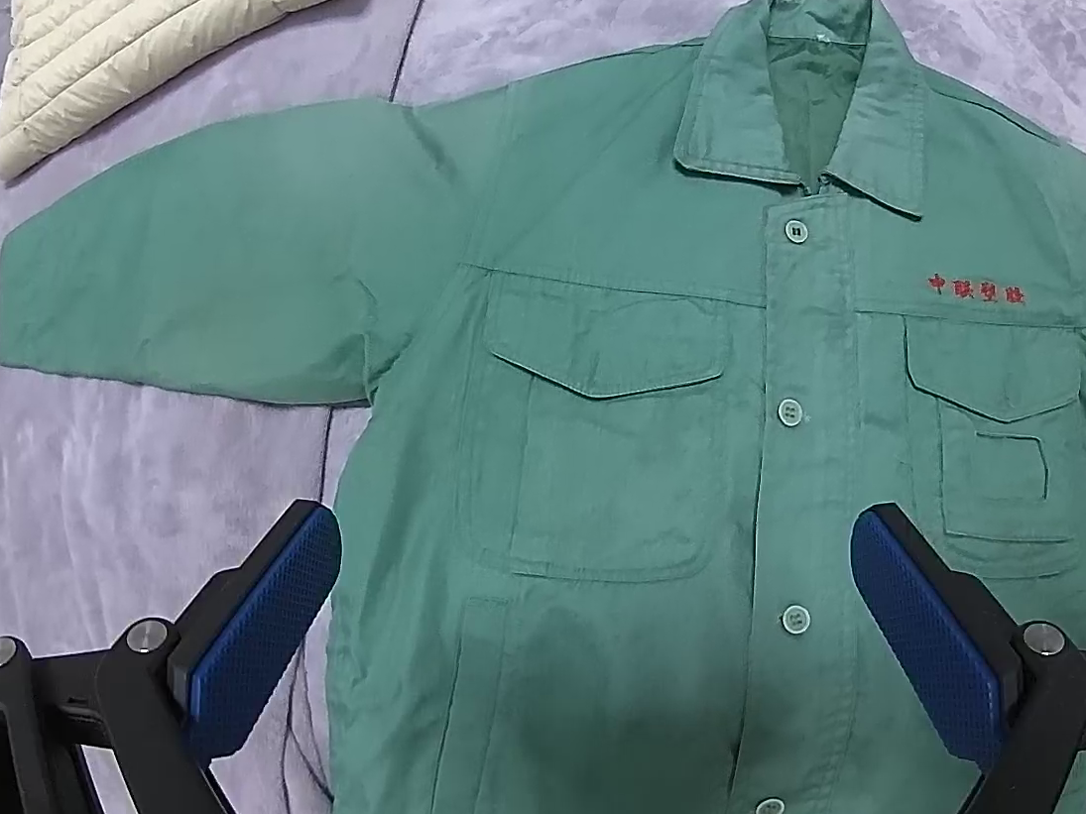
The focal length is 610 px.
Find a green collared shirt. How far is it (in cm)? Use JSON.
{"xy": [661, 311], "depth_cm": 34.0}
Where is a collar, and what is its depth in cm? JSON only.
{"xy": [732, 133], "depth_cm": 36.7}
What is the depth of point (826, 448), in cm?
30.6
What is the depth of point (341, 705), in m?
0.271
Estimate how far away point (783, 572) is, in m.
0.278
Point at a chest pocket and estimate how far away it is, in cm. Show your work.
Position in the image: (594, 406)
Edges: (577, 579), (614, 289)
Apparent size = √((614 - 577)² + (579 - 289)²) = 292 px
True size ≈ 15.8 cm
Depth = focal length × true size / apparent size = 610 × 15.8 / 292 = 33.0 cm
